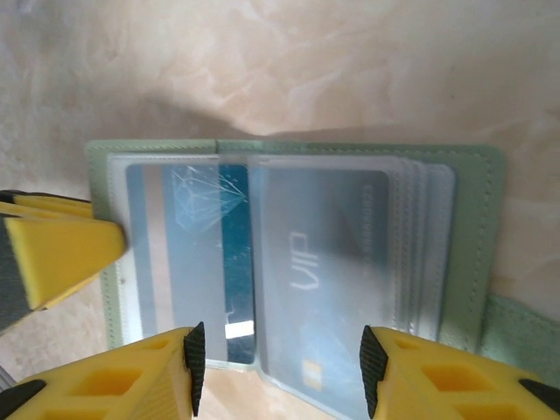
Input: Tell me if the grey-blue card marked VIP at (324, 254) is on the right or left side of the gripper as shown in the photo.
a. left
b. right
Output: b. right
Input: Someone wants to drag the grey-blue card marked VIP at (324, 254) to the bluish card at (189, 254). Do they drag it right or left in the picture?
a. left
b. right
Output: a. left
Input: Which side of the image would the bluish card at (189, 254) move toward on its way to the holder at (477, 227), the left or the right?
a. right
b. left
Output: a. right
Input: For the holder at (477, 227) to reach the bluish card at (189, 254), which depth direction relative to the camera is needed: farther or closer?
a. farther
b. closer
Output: a. farther
